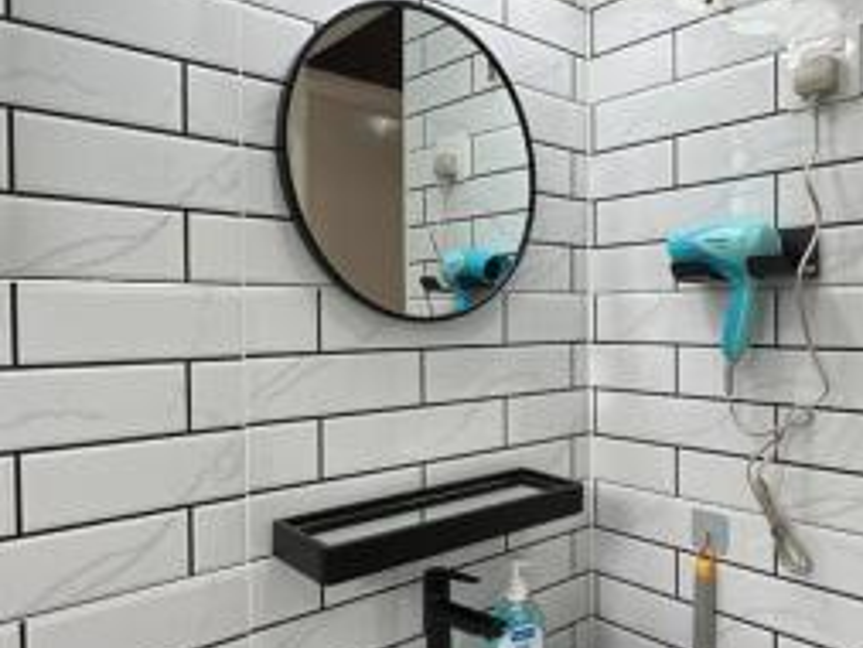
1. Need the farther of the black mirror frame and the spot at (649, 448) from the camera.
the spot at (649, 448)
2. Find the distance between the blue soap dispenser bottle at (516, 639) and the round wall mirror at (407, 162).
0.715 meters
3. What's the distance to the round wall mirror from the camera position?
1.263 meters
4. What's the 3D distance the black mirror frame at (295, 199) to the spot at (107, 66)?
0.259 meters
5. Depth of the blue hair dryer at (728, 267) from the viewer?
1.214 meters
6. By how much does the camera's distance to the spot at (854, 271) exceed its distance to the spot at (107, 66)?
0.181 meters
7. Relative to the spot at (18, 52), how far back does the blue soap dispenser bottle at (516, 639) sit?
0.367 meters
